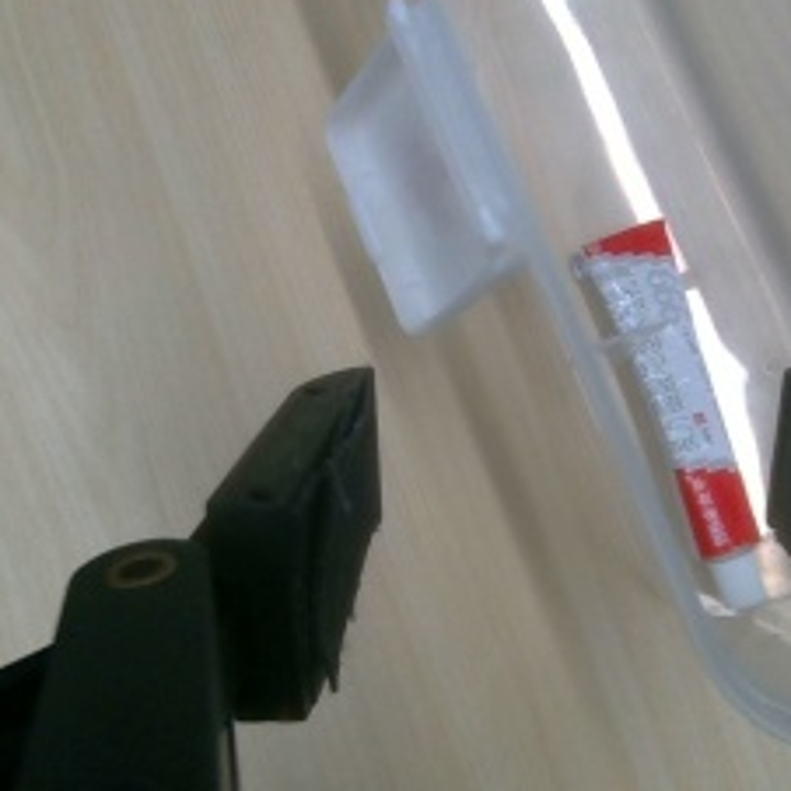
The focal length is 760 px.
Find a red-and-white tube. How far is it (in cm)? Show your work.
Position in the image: (628, 260)
Endpoints: (617, 236), (762, 577)
Apparent size = √((762 - 617)² + (577 - 236)²) = 371 px
Physical size ≈ 12.3 cm
Depth = focal length · physical size / apparent size = 760 · 12.3 / 371 = 25.2 cm
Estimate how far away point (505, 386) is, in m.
0.265
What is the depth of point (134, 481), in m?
0.261
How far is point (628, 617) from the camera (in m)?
0.257
